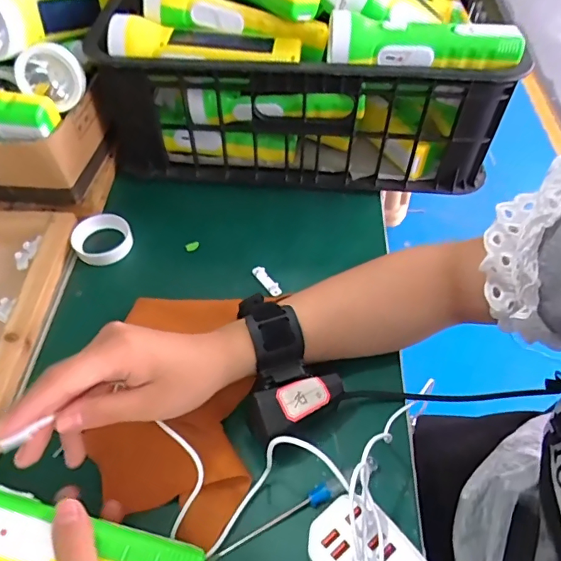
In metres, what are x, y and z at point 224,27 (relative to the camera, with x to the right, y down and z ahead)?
(-0.052, -0.234, 0.451)

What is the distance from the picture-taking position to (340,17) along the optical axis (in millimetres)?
413

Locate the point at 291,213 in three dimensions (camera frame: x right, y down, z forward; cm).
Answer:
(1.2, -7.6, 54.4)

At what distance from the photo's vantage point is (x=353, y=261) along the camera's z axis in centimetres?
57.4

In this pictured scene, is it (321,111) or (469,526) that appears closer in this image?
(469,526)

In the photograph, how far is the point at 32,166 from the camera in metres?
0.442

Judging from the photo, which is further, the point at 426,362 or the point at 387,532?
the point at 426,362

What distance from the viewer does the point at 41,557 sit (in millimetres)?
244

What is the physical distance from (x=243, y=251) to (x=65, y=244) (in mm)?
208

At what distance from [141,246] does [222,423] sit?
1.000 feet

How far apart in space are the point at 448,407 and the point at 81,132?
481 mm

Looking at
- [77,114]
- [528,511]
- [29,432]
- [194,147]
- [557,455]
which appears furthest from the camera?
[194,147]

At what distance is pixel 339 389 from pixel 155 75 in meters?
0.317

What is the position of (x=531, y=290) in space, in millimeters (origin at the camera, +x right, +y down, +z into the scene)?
(156, 6, 295)

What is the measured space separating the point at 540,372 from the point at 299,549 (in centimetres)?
36.2

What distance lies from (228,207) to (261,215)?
0.125ft

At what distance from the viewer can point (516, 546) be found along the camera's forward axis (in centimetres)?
38.2

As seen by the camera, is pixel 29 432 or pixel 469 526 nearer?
pixel 29 432

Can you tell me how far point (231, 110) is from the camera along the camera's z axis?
18.35 inches

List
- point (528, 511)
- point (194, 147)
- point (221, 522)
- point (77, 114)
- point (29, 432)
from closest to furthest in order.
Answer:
point (29, 432) → point (221, 522) → point (528, 511) → point (77, 114) → point (194, 147)

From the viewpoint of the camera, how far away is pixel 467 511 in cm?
40.9

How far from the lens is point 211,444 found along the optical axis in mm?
334

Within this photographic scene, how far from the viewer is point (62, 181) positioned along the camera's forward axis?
453 millimetres
